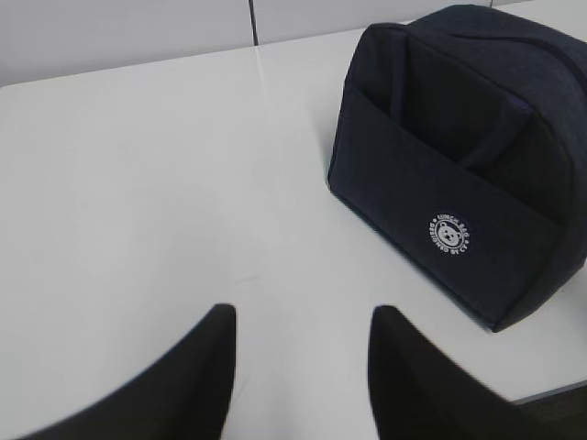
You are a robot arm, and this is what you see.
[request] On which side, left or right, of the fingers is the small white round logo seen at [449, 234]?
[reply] right
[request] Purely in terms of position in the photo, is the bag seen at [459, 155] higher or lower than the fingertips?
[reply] higher
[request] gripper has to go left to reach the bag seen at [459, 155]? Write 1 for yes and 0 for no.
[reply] 0
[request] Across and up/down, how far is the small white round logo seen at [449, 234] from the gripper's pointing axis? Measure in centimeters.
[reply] 11.6 right and 7.0 down
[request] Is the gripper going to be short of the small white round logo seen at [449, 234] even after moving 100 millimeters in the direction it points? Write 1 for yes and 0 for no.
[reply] 1
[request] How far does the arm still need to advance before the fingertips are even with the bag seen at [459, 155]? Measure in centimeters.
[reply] 21.1
